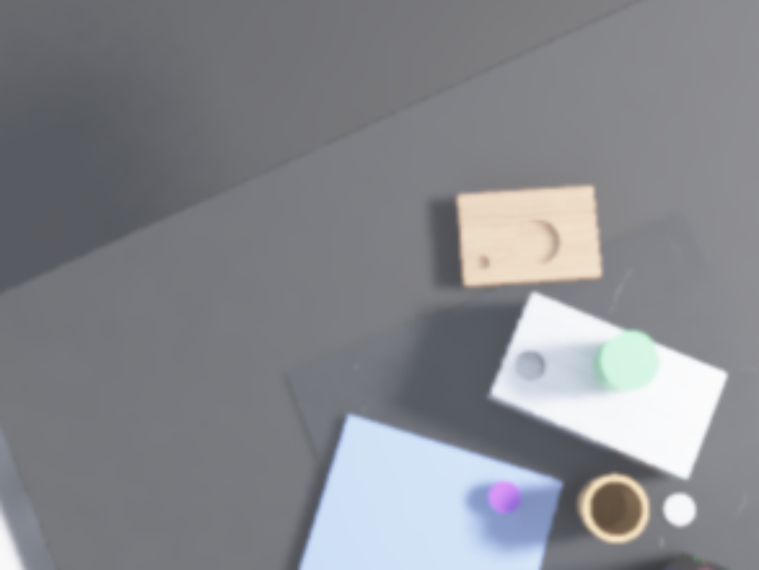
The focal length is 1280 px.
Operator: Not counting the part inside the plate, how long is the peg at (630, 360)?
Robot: around 58 mm
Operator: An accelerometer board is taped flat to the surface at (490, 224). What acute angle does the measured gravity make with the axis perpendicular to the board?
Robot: around 0 degrees
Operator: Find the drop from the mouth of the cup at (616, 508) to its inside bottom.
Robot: around 73 mm
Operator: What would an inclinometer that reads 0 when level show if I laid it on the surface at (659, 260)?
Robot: around 0 degrees
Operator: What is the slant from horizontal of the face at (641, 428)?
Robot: around 0 degrees
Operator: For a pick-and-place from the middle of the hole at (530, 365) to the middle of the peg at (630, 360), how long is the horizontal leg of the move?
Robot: around 72 mm
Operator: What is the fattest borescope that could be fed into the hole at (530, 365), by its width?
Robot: around 24 mm
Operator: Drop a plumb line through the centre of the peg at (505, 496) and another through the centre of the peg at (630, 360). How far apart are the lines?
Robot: around 137 mm
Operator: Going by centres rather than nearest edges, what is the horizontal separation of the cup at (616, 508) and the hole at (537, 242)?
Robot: around 225 mm
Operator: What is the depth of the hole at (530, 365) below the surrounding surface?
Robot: around 28 mm
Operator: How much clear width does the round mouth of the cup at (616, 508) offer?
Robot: around 43 mm
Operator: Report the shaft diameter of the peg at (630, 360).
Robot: around 44 mm
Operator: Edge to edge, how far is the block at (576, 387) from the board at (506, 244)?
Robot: around 16 mm
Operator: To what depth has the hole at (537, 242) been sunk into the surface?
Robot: around 6 mm
